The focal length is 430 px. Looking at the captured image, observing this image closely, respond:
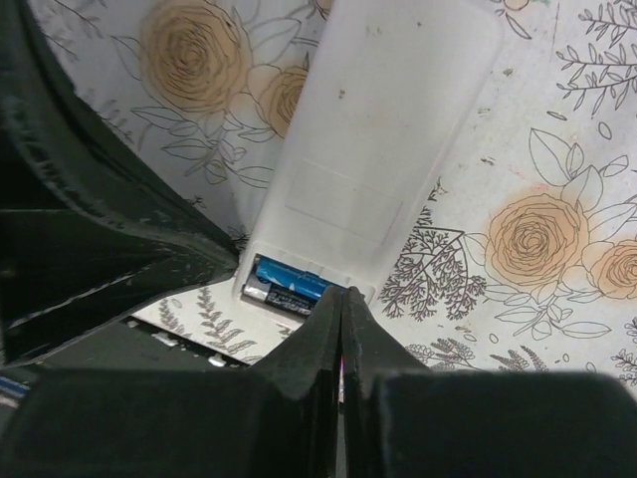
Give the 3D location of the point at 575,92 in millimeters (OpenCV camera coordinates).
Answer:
(91, -52, 147)

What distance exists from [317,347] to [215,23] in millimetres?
120

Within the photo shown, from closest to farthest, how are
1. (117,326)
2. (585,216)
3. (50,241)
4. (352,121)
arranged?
(50,241)
(352,121)
(585,216)
(117,326)

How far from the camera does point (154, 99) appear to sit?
0.163 m

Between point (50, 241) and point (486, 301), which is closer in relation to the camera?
point (50, 241)

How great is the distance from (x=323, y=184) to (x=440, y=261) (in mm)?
60

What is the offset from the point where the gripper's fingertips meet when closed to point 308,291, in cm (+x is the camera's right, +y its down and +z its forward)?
(-1.2, 0.0, 1.7)

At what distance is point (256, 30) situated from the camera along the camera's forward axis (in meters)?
0.151

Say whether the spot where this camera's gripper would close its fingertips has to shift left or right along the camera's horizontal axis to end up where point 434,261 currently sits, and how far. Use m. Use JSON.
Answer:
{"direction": "right", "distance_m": 0.039}

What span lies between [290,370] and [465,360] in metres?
0.136

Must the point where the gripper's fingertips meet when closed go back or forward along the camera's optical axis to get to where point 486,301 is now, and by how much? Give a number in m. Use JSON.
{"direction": "forward", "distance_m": 0.029}

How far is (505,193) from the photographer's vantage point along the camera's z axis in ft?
0.530

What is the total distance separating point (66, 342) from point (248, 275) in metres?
0.063

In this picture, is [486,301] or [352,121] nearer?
[352,121]

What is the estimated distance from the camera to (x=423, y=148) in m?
0.142

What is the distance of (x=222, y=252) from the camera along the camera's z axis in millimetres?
157

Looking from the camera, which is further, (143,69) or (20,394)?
(20,394)

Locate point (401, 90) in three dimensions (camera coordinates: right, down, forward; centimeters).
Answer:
(2.7, -4.7, 13.6)

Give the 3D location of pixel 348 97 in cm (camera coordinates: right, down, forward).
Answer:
(1.0, -4.6, 13.8)

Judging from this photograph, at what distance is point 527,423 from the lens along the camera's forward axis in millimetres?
30

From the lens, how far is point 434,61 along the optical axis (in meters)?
0.132

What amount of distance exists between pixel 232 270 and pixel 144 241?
44 millimetres

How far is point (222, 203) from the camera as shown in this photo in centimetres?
17.4

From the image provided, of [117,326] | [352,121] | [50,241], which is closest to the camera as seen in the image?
[50,241]

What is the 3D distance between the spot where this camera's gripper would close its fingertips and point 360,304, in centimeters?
2.8

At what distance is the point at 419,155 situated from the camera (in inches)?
5.63

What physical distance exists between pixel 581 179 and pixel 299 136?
0.107 meters
